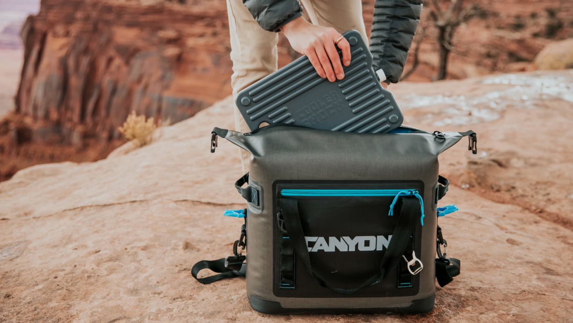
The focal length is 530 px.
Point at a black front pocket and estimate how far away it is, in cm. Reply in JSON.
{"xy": [342, 238], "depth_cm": 104.9}
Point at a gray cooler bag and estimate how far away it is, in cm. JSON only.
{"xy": [341, 220], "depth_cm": 104.2}
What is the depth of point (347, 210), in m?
1.04
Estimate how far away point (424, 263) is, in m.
1.08
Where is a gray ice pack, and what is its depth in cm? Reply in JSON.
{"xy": [324, 97], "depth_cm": 115.3}
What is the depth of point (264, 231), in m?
1.08
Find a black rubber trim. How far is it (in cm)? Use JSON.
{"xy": [279, 309], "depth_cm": 108.7}
